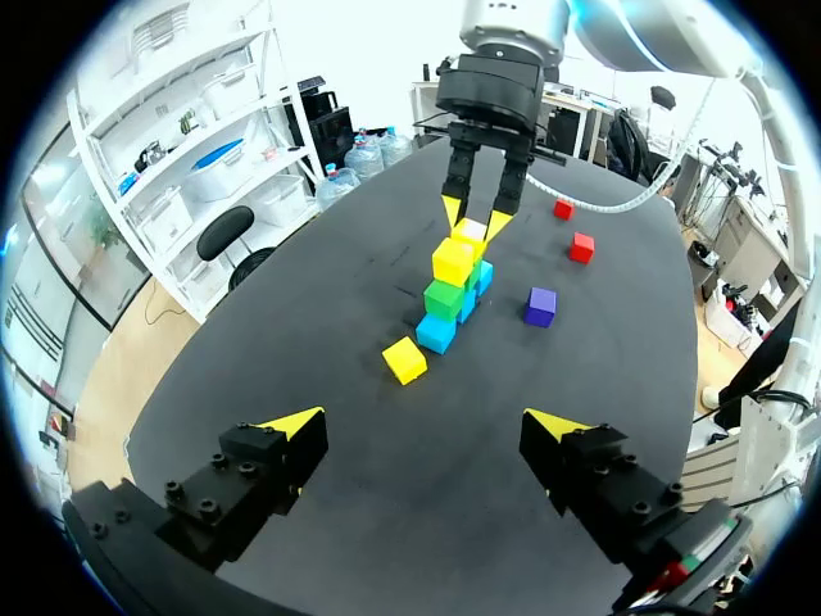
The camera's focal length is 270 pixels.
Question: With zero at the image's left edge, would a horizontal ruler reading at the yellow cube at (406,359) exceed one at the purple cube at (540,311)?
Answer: No.

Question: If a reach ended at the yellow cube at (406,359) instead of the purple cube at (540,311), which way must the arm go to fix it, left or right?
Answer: Right.

